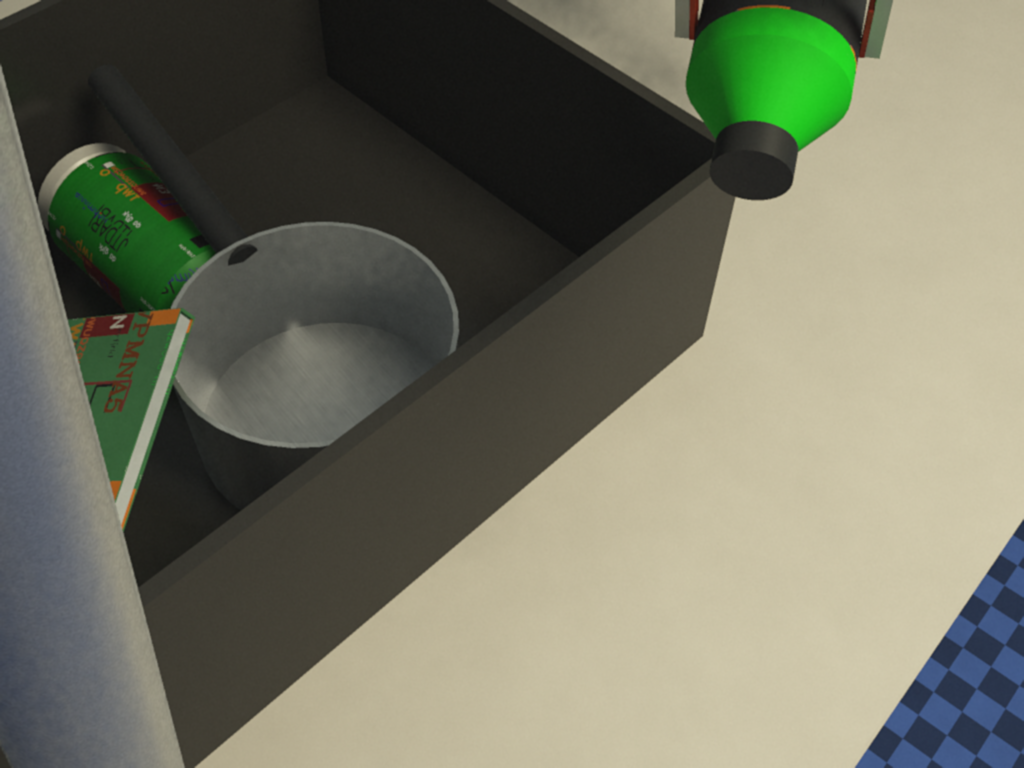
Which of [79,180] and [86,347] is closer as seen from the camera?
[86,347]

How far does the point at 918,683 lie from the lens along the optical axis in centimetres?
162.6

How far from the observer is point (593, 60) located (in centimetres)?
73.4

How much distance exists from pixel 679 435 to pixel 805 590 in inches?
5.07

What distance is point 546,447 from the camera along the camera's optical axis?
73.4cm

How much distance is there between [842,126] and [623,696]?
1.718 ft

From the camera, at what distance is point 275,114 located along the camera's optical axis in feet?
3.114

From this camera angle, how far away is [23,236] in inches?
7.06

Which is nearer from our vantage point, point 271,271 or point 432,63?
point 271,271

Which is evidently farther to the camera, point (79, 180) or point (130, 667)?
point (79, 180)

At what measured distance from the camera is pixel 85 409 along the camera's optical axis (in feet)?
0.709

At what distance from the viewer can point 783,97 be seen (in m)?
0.420

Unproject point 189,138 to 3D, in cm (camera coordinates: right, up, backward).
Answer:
(-24.6, 18.7, -90.8)

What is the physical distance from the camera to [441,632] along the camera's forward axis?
2.250 feet

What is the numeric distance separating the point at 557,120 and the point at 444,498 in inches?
10.86

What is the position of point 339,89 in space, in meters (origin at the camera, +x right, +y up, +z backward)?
(-0.140, 0.239, -0.969)

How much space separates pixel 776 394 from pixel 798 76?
40.0 cm
